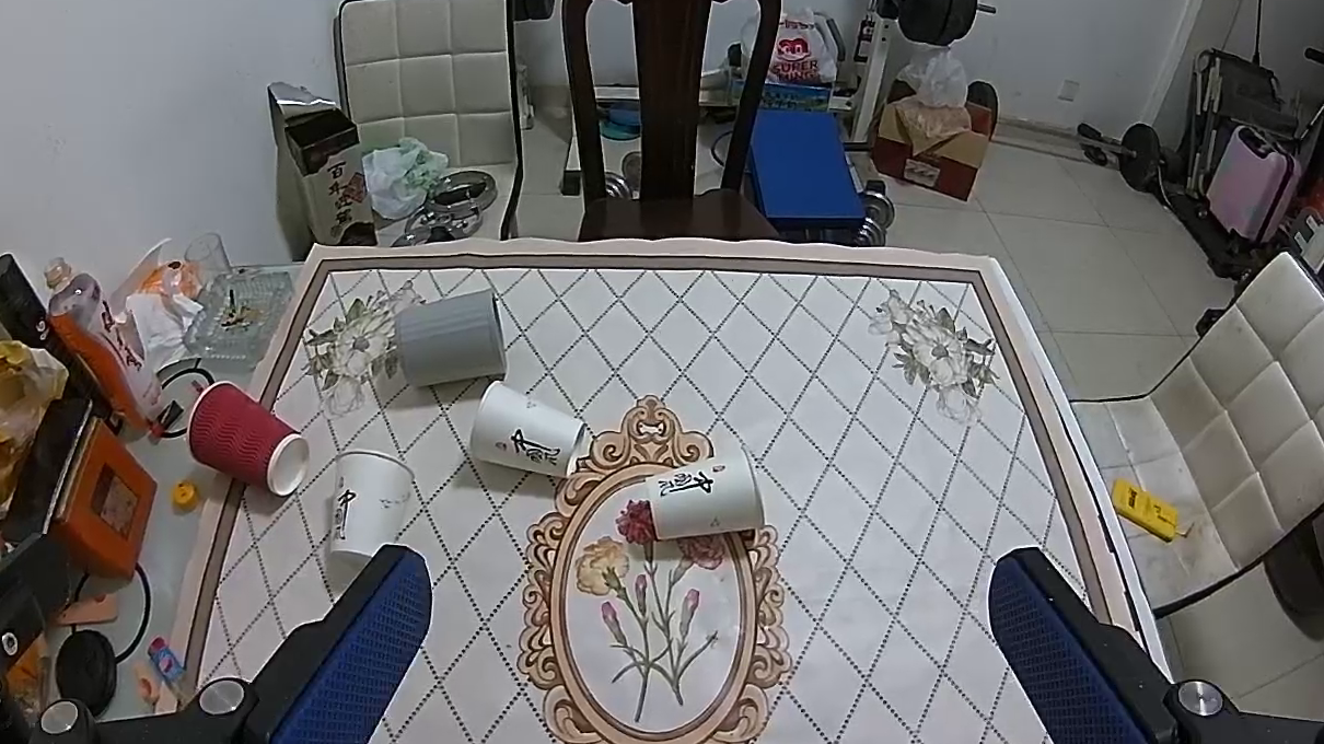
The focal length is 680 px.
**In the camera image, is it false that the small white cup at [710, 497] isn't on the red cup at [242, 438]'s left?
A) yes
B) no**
B)

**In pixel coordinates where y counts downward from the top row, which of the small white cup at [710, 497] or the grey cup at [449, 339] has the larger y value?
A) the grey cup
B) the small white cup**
B)

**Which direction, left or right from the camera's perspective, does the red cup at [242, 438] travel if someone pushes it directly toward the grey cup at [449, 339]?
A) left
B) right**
B)

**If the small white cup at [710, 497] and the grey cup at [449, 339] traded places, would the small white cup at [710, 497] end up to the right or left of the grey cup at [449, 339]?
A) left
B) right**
A)

